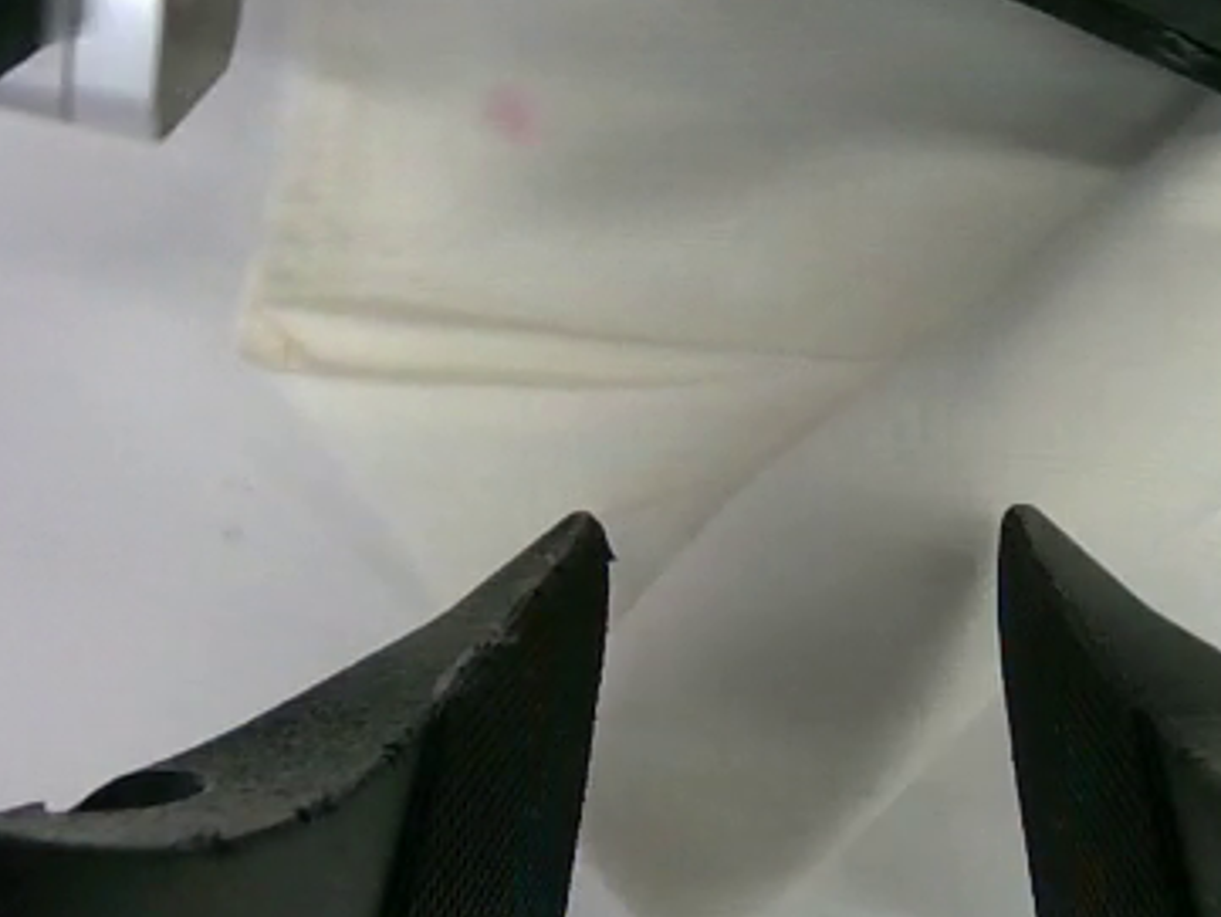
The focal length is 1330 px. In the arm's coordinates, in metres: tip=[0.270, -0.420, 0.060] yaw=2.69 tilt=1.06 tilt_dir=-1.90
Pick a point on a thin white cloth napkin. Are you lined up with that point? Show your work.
Thin white cloth napkin: at (789, 265)
Where the gripper would land, going straight down: (853, 551)
Error right in the picture: about -0.011 m
Error up in the picture: about 0.044 m
Picture right, in the arm's axes = (cos(yaw), sin(yaw)) = (cos(2.69), sin(2.69)) = (-0.900, 0.436)
Picture up, in the arm's axes = (-sin(yaw), cos(yaw)) = (-0.436, -0.900)
Move = error right * picture right + error up * picture up = -0.011 * (-0.900, 0.436) + 0.044 * (-0.436, -0.900) = (-0.009, -0.044) m
Goal = tip + move = (0.270, -0.420) + (-0.009, -0.044) = (0.261, -0.464) m
Length of the move = sqrt((-0.009)^2 + (-0.044)^2) = 0.045 m
Lined up (within 0.02 m)? 0.045 >= 0.02, so no
